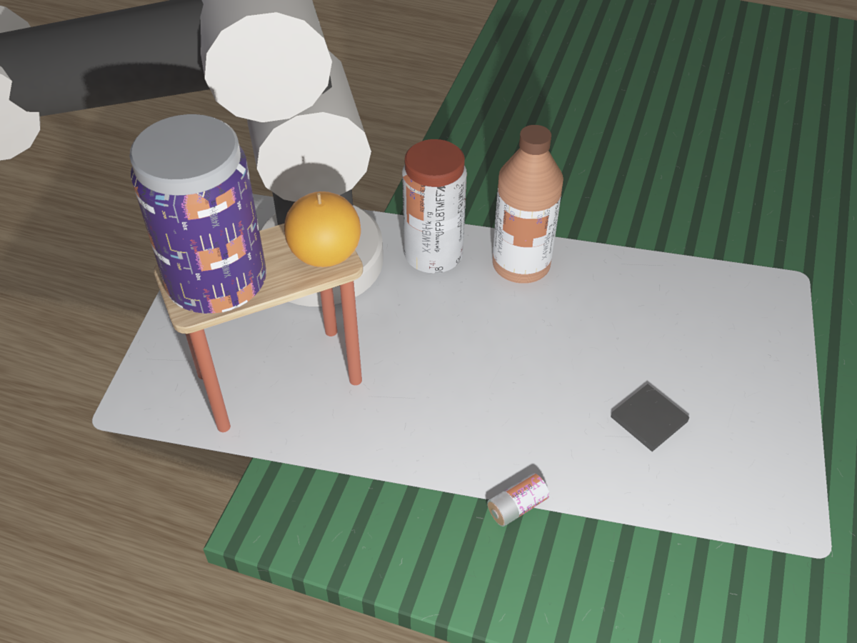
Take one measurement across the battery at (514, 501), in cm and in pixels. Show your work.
Physical size ≈ 5.5 cm
Endpoints: (492, 516), (544, 483)
Size in the image = sqrt((544 - 492)^2 + (516 - 483)^2) = 62 px
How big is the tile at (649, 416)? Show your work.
Physical size ≈ 5.3 cm
Endpoints: (628, 399), (671, 435)
Size in the image = sqrt((671 - 628)^2 + (435 - 399)^2) = 56 px
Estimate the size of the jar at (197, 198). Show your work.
Physical size ≈ 16.0 cm
Endpoints: (172, 116), (231, 309)
Size in the image = sqrt((231 - 172)^2 + (309 - 116)^2) = 202 px
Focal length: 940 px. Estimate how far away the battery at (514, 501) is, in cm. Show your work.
Depth = focal length * physical size / size in the image = 940 * 5.5 / 62 = 83.4 cm
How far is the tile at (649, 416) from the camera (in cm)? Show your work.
Depth = focal length * physical size / size in the image = 940 * 5.3 / 56 = 89.0 cm
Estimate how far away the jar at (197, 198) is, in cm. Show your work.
Depth = focal length * physical size / size in the image = 940 * 16.0 / 202 = 74.5 cm
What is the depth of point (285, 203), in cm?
93.7
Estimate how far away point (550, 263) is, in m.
1.032
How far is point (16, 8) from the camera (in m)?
2.626
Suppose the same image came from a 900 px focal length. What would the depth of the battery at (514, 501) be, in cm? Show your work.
Depth = focal length * physical size / size in the image = 900 * 5.5 / 62 = 79.8 cm
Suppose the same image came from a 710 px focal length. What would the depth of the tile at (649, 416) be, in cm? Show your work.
Depth = focal length * physical size / size in the image = 710 * 5.3 / 56 = 67.2 cm
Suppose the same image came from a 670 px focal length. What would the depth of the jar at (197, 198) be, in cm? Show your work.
Depth = focal length * physical size / size in the image = 670 * 16.0 / 202 = 53.1 cm
